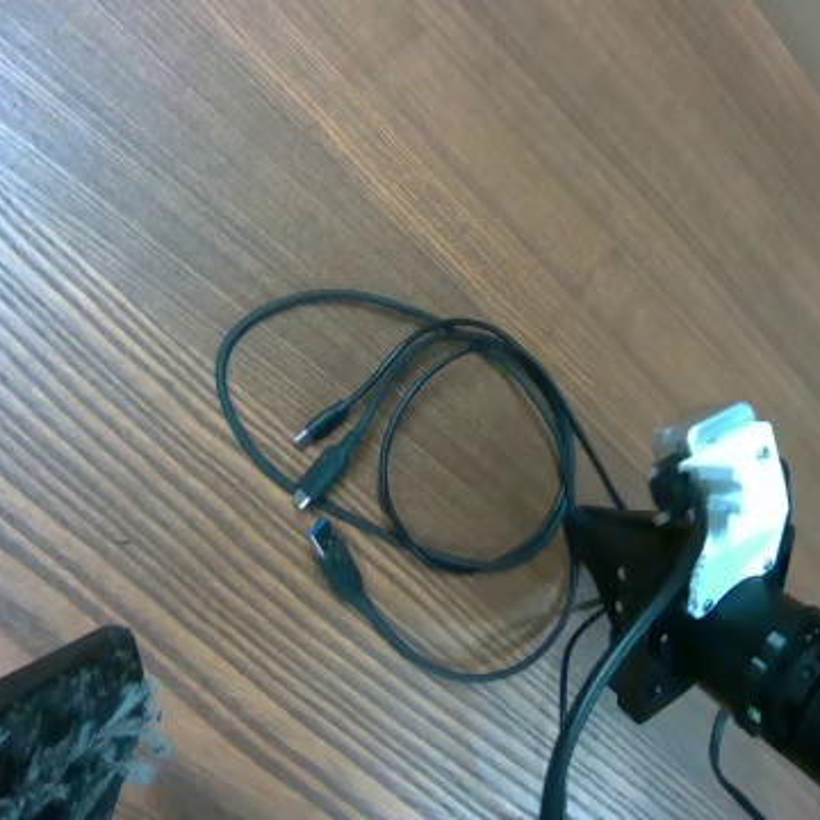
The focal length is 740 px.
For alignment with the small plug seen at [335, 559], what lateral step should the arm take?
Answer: 8cm left.
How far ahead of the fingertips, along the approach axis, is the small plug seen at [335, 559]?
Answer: 20cm.
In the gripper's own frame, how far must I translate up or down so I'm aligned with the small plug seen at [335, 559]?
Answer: 13cm down.
